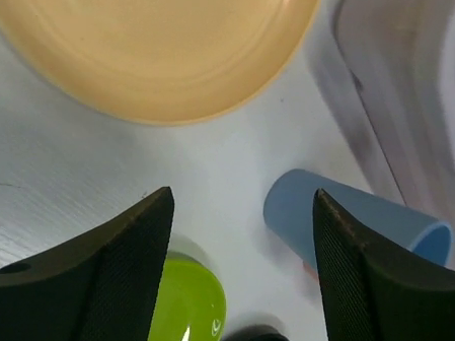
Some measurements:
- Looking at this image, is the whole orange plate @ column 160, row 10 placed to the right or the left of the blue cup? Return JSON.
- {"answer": "left"}
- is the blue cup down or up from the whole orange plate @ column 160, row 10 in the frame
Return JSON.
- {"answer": "down"}
